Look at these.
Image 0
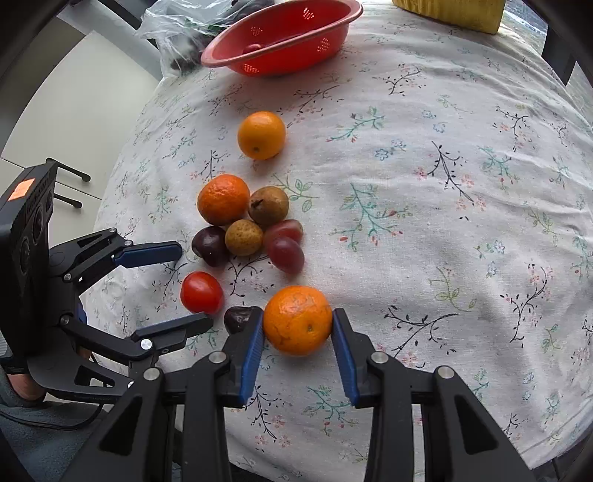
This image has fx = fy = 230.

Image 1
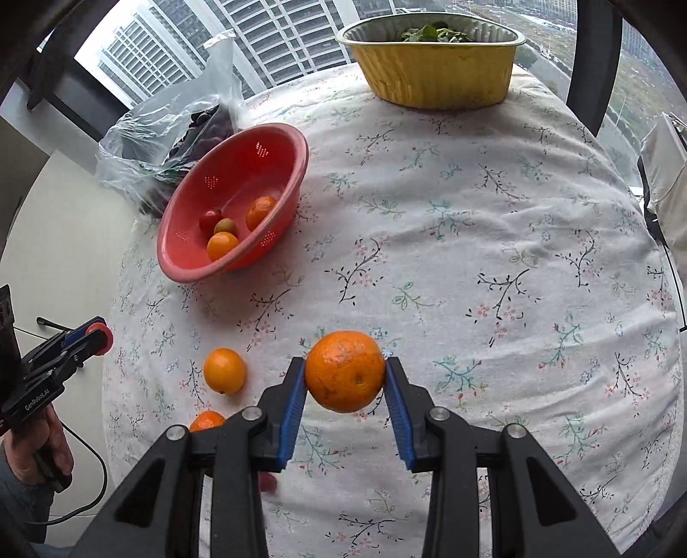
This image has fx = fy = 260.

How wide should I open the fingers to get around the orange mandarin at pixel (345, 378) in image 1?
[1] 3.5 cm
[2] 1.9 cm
[1] 3.5 cm
